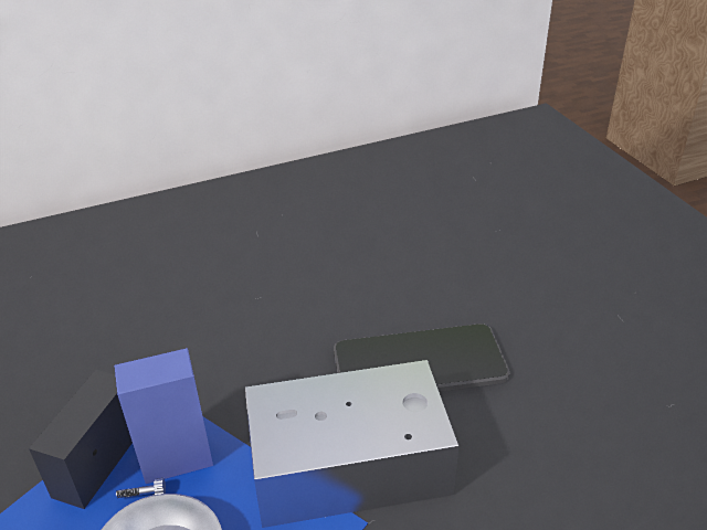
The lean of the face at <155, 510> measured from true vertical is 37°.
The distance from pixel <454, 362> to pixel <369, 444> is 6.0 inches.
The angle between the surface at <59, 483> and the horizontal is 90°.
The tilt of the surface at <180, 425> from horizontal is 90°.
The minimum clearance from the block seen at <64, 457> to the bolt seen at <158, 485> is 0.7 inches.
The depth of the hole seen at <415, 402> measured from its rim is 0.2 inches.
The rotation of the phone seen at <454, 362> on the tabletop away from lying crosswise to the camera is 9°.
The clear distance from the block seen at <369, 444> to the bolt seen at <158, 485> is 2.6 inches.
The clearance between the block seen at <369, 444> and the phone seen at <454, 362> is 0.6 inches.
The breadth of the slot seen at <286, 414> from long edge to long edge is 0.3 inches.
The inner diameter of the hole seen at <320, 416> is 0.3 inches.
